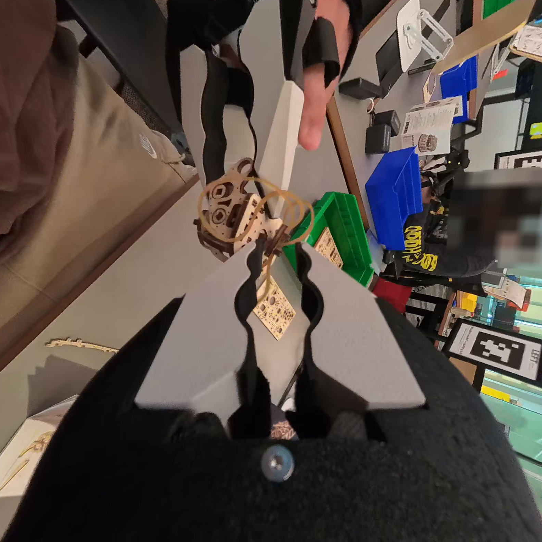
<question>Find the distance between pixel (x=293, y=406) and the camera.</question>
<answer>31.9 inches</answer>
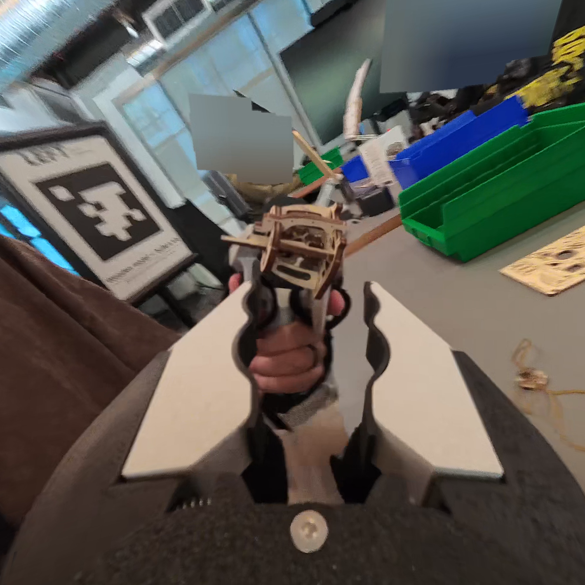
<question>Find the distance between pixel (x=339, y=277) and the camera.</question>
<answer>9.2 inches</answer>
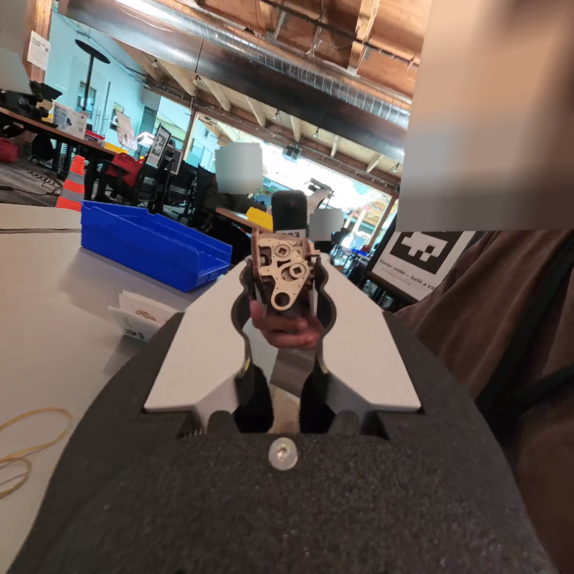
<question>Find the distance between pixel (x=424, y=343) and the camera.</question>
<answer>12.2 inches</answer>
